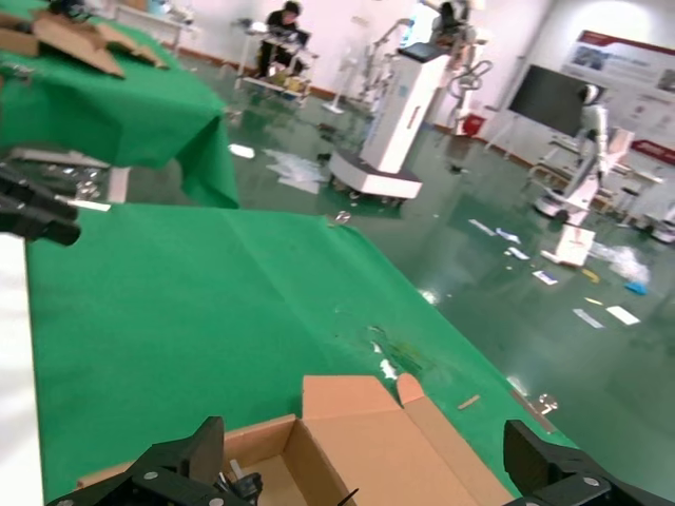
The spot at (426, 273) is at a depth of 9 feet.
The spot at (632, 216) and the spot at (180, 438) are 21 feet apart.
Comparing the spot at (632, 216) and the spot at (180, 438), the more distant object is the spot at (632, 216).
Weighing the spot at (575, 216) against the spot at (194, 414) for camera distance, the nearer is the spot at (194, 414).
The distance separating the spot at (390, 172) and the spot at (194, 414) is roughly 9 feet.
